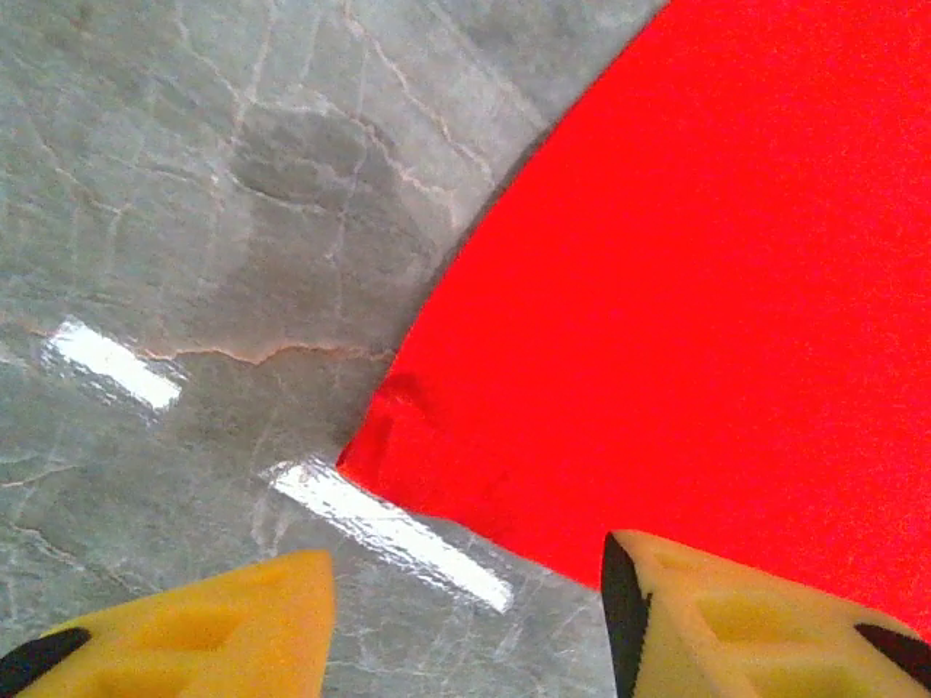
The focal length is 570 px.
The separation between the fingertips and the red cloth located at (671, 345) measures 2.8 inches.
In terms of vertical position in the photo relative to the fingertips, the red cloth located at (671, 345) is further up.
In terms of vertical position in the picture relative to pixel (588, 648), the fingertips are further up.
